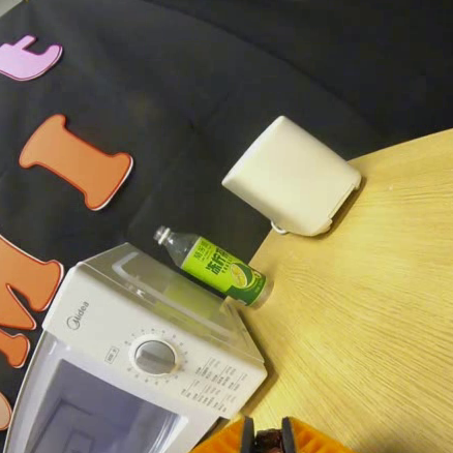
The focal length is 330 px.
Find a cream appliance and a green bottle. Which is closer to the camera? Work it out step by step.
Cream appliance: pixel (292, 175), depth ~ 38.5 cm
Green bottle: pixel (214, 266), depth ~ 47.4 cm
Depths: 38.5 < 47.4
Closer: cream appliance
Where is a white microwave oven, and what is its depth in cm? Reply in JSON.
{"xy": [136, 369], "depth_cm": 28.6}
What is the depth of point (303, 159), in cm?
38.1
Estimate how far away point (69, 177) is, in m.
0.655
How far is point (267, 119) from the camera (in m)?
0.727
